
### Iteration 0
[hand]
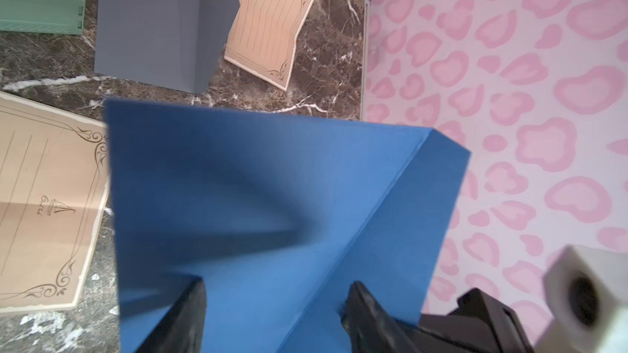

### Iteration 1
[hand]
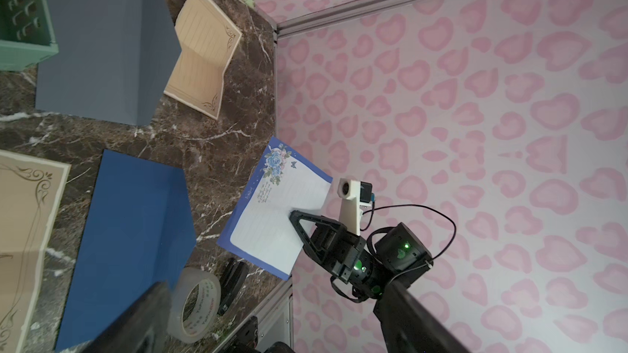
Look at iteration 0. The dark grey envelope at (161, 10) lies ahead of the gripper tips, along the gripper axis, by 28.4 cm.
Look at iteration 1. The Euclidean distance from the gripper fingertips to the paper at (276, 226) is 27.2 cm.
